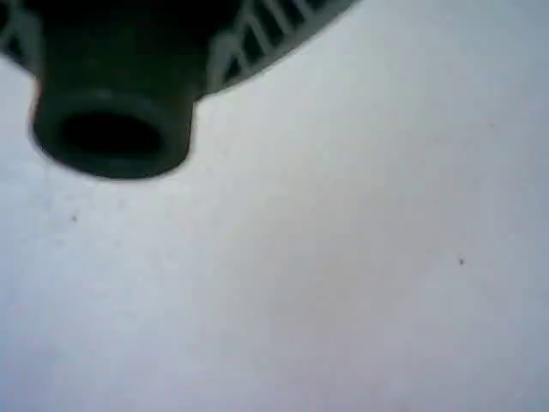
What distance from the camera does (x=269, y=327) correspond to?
0.28 metres

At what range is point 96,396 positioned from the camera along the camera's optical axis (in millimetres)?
262

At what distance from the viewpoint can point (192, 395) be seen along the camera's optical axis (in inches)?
10.44

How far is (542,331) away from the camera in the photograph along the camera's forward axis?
291mm

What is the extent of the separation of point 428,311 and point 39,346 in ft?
0.91

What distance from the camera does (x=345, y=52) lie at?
1.144 ft

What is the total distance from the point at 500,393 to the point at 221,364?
0.652 feet

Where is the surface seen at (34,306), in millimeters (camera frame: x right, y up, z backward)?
(-166, -76, -277)

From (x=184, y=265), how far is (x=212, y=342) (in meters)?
0.06

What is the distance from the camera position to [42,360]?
0.27 metres

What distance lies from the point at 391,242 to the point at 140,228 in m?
0.20

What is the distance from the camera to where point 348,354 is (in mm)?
279

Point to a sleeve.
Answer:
(112,129)

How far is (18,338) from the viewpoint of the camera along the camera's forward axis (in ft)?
0.89

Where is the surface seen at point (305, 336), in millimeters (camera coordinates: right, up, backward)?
(26, -98, -281)
